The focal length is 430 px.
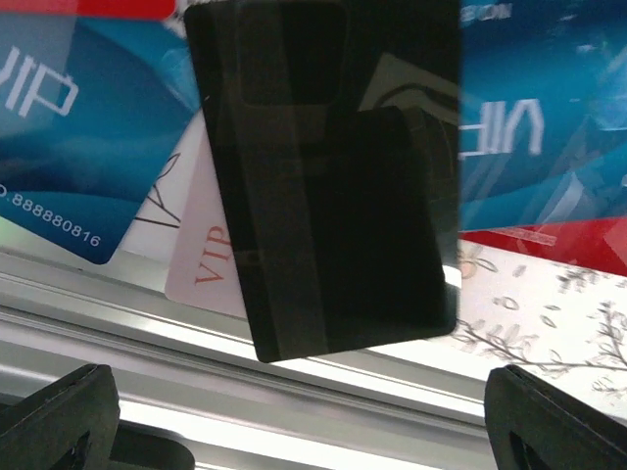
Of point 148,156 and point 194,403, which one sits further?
point 194,403

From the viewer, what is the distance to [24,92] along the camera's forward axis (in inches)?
3.19

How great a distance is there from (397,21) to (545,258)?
70 millimetres

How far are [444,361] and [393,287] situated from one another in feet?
0.104

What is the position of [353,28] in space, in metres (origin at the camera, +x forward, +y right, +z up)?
(0.083, 0.008, 0.041)

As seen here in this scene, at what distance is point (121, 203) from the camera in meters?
0.092

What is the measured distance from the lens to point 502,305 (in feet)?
0.379

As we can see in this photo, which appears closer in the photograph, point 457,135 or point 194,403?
point 457,135

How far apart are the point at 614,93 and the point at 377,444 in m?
0.111

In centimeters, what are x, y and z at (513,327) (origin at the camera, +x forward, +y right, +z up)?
(11.9, 5.5, -2.5)

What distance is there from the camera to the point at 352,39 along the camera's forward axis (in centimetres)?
8.4

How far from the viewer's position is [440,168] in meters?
0.097

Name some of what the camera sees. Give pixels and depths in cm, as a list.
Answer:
- aluminium rail (25, 295): 11.4 cm
- black card (329, 176): 9.5 cm
- blue VIP card (25, 117): 8.3 cm

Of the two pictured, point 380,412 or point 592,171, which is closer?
point 592,171

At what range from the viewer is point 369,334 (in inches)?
4.43

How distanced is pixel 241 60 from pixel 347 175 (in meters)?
0.033

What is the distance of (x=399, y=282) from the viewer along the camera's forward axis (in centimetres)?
10.8

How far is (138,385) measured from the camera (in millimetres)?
118
